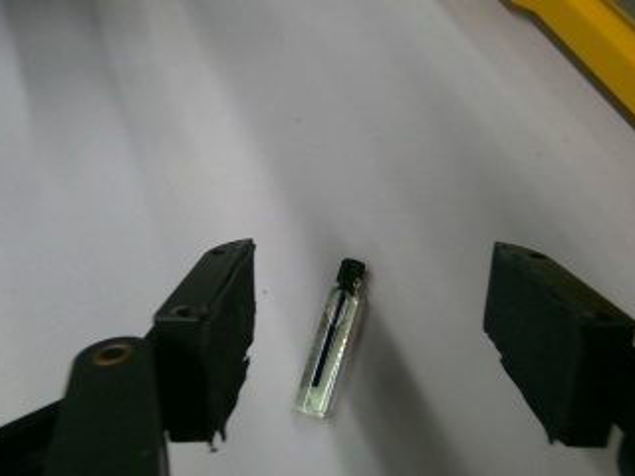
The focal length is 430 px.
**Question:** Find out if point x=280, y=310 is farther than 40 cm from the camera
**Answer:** no

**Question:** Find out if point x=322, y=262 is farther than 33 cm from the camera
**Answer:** no

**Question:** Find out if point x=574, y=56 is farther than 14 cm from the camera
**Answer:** yes

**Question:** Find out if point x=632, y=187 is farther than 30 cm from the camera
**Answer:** no

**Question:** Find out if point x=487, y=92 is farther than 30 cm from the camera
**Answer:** no

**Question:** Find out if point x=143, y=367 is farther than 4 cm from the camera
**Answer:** yes

